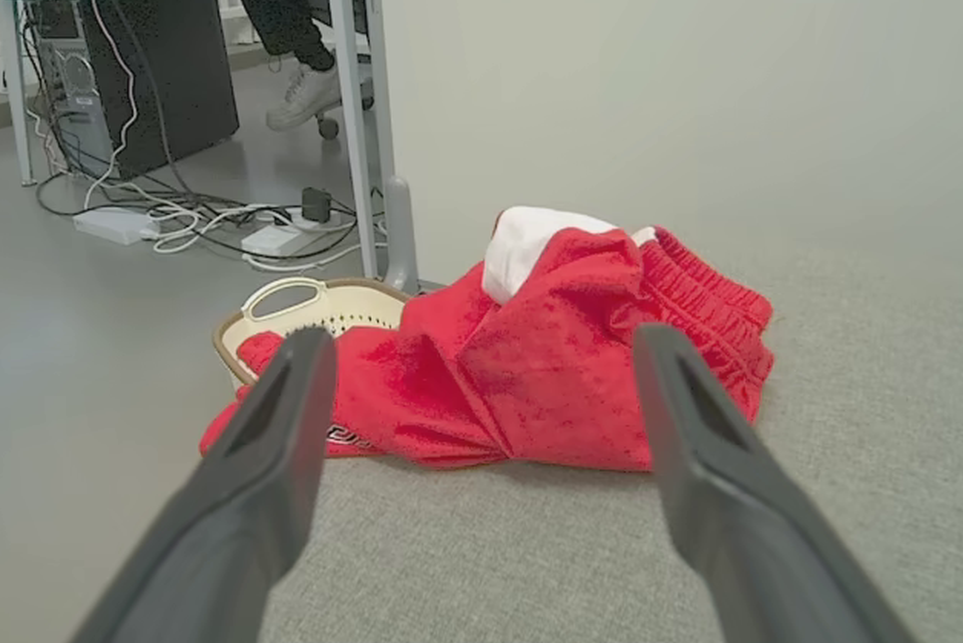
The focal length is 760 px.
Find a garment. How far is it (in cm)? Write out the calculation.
Pixel: (497, 381)
Endpoints: (549, 462), (553, 229)
Size in the image = sqrt((553 - 549)^2 + (462 - 229)^2) = 233 px
True size: about 9.6 cm
Depth = focal length * true size / size in the image = 760 * 9.6 / 233 = 31.3 cm
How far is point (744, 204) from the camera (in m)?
0.895
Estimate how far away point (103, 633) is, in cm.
6.3
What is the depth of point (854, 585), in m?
0.063
